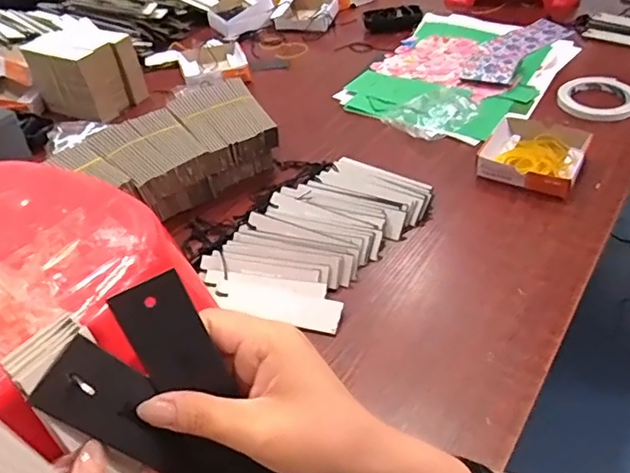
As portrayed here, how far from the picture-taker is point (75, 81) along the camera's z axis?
0.818 m

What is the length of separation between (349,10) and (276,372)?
104.3cm

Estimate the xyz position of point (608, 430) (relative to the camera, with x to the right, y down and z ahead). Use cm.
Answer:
(61.7, 40.6, 112.7)

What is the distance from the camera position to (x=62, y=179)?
0.348 m

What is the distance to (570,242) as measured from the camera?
0.573 m

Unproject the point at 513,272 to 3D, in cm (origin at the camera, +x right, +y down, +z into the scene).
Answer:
(20.0, 3.6, 54.2)

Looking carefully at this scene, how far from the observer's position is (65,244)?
0.297 meters

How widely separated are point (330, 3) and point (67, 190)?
0.901m

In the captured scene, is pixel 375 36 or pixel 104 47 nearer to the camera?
pixel 104 47

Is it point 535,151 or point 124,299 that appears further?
point 535,151

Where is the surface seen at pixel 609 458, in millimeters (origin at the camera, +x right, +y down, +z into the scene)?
(605, 455, 1102)

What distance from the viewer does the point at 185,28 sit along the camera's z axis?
113.5cm

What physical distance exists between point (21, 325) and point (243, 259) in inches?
12.86

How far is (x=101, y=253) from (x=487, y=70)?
713 mm

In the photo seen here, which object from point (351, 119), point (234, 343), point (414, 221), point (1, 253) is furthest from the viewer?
point (351, 119)

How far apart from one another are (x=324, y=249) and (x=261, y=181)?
0.187 meters

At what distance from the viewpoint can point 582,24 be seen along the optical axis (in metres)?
0.992

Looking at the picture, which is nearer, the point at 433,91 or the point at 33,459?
the point at 33,459

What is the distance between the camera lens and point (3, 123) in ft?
2.427

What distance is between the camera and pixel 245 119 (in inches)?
27.03

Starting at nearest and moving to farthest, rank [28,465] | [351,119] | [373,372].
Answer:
[28,465] → [373,372] → [351,119]

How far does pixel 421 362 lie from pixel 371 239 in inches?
5.93

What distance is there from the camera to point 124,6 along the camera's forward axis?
3.350 ft
